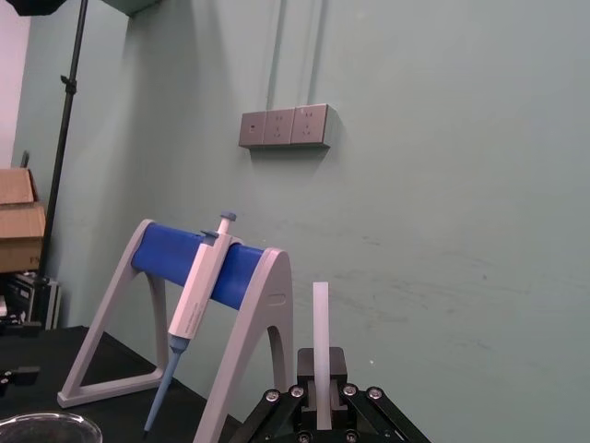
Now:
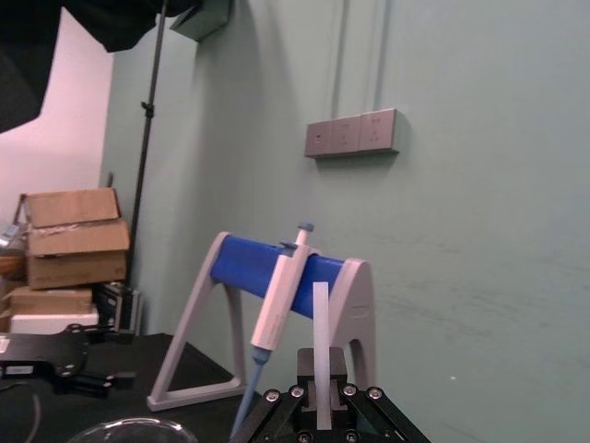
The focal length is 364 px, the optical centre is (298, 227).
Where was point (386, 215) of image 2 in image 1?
[316, 208]
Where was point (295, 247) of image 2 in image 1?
[216, 236]
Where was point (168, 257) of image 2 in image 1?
[91, 246]
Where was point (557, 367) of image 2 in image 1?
[458, 349]
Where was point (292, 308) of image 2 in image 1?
[212, 297]
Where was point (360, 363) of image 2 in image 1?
[278, 349]
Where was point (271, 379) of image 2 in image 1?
[199, 370]
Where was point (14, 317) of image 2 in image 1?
out of view
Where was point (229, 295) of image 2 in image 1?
[152, 285]
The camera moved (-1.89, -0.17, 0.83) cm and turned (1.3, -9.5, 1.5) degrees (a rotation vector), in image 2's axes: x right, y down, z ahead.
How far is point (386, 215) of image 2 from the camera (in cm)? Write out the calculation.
Match in image 1: (316, 208)
Lens distortion: small
Without the rotation = (316, 208) rotated by (-1.3, 9.5, -1.5) degrees = (377, 215)
Disparity in x = 377 - 386 = -9 px, too small to triangulate
Estimated depth ~ 80.6 cm
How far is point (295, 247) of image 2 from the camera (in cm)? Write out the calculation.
Match in image 1: (216, 236)
Lens distortion: small
Without the rotation = (216, 236) rotated by (-1.3, 9.5, -1.5) degrees = (278, 245)
Disparity in x = 278 - 295 = -17 px
Pixels from centre = 278 - 298 = -20 px
Depth = (focal length * move right - pixels from centre * move ahead) / disparity = (364 * (-1.89) - (-20) * 0.83) / (-17) = (-687.96 - (-16.6)) / (-17) = -671.36 / (-17) = 39.5 cm
